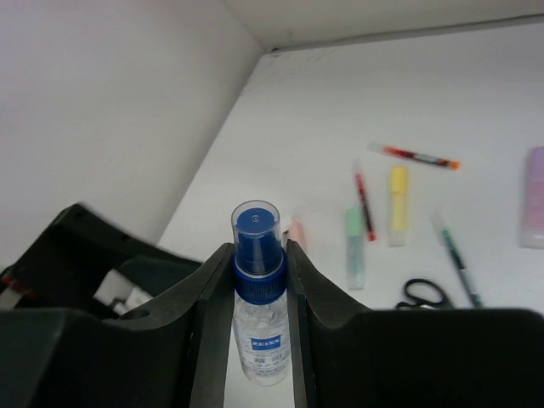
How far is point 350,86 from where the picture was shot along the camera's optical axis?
0.627 m

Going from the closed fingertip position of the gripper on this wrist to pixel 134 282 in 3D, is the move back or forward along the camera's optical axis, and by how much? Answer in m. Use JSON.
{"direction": "forward", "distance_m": 0.089}

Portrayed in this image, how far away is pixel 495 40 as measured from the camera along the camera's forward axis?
48.9 centimetres

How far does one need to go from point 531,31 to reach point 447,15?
0.137 m

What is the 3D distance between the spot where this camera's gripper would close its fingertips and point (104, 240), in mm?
129

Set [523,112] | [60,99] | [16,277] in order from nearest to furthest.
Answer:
1. [16,277]
2. [523,112]
3. [60,99]

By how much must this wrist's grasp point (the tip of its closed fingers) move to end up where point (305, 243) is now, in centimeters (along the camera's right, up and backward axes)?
(5.6, -4.0, -38.8)

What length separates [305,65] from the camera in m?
0.737

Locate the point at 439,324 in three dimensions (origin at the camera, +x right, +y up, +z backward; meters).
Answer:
(0.016, -0.012, -0.033)

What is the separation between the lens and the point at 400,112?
535 mm

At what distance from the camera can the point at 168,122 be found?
30.54 inches

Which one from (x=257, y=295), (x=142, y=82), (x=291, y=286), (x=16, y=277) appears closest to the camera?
(x=291, y=286)

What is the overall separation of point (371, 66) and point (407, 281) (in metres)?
0.405

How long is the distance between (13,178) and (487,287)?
0.761 m

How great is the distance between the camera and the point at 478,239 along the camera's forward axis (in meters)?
0.393

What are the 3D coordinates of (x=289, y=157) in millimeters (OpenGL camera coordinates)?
(30, 93, -642)

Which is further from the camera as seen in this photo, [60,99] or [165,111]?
[165,111]

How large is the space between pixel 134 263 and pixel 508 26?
592mm

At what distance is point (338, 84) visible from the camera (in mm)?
647

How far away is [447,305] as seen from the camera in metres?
0.380

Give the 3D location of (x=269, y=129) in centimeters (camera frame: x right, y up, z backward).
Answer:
(-1.0, 16.3, -71.5)

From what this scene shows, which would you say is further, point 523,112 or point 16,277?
point 523,112

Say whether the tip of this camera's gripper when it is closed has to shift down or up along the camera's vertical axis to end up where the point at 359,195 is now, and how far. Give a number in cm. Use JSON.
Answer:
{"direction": "up", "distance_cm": 3.6}

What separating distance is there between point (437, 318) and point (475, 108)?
1.730 feet

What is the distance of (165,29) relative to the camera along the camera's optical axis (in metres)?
0.726

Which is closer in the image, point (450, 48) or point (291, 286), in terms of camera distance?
point (291, 286)

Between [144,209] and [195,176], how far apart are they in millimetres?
141
